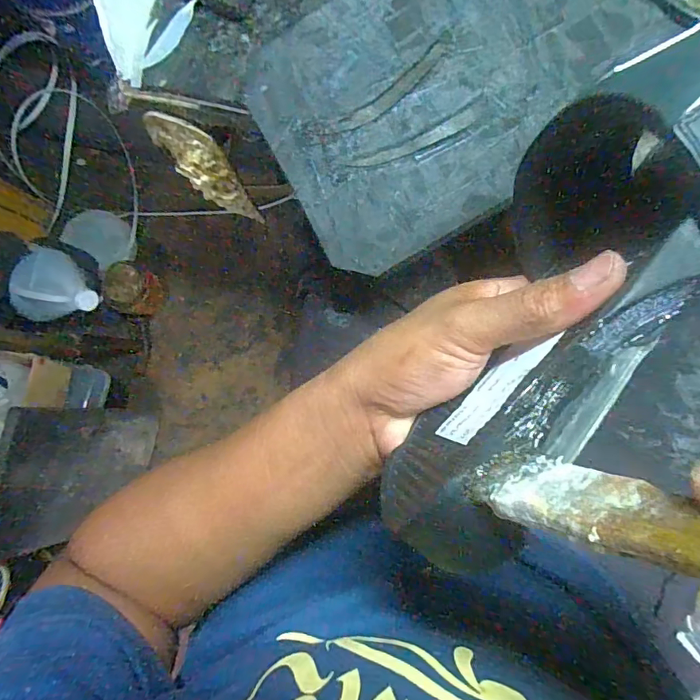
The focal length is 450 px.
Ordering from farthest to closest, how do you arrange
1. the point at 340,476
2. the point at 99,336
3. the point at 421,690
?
1. the point at 99,336
2. the point at 340,476
3. the point at 421,690

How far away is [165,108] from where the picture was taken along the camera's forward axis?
44.7 cm

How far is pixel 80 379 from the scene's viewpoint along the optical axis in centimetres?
29.5

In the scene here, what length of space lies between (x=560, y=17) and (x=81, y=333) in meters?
0.42

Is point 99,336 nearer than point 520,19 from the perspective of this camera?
Yes

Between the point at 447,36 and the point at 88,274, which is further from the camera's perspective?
the point at 447,36

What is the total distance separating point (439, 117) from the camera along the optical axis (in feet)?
1.20

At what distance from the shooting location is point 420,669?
205 millimetres

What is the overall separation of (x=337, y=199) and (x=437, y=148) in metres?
0.09

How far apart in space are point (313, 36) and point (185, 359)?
294 millimetres

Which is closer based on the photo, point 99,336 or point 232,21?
point 99,336

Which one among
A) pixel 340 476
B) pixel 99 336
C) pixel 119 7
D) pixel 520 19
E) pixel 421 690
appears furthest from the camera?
pixel 119 7

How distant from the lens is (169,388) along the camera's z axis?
375mm

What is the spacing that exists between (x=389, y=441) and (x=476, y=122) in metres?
0.28

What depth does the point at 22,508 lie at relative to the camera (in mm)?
245

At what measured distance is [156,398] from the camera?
364 millimetres

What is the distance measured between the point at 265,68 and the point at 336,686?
1.427ft

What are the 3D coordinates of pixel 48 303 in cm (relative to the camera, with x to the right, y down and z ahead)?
(-18.2, -2.8, 27.5)

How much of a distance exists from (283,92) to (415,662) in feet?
1.35

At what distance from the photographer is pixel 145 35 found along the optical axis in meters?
0.42

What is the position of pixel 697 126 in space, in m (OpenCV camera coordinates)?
(0.113, -0.073, 0.148)

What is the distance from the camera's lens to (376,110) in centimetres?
37.4

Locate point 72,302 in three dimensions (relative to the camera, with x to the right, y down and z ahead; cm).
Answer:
(-18.2, -3.1, 29.9)
